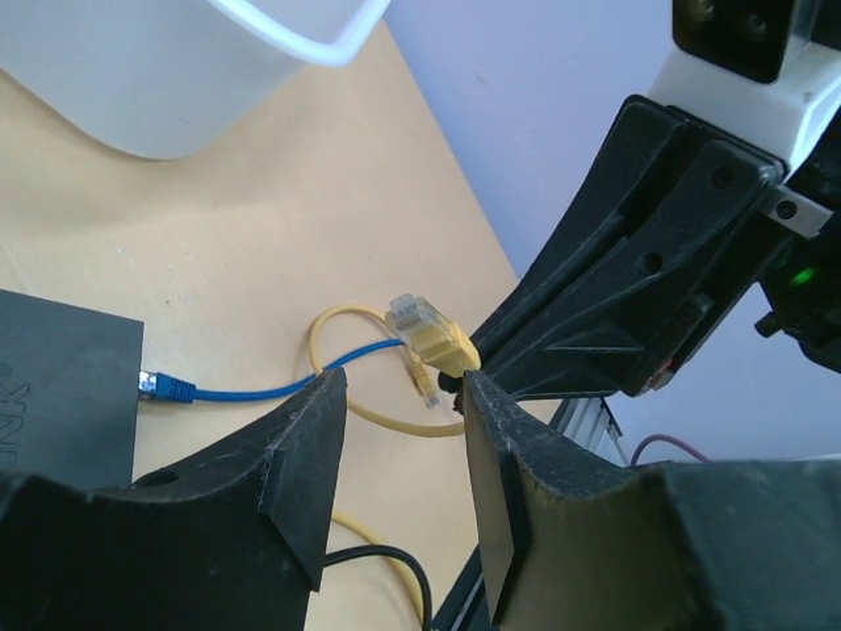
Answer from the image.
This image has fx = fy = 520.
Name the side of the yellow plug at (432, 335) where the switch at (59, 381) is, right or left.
left

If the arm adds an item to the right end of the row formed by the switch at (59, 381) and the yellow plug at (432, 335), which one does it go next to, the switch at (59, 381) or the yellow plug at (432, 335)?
the yellow plug

